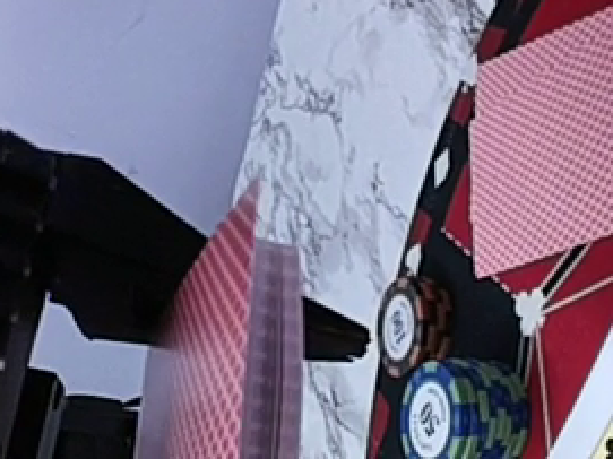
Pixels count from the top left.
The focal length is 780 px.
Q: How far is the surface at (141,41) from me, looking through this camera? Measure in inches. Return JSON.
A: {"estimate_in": 24.8}
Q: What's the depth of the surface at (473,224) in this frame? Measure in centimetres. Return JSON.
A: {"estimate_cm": 29.4}
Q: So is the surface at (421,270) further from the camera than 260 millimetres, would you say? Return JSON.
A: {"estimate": true}
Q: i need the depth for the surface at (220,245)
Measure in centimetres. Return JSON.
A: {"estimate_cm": 14.6}
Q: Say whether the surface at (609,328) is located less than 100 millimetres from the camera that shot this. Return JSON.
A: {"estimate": false}
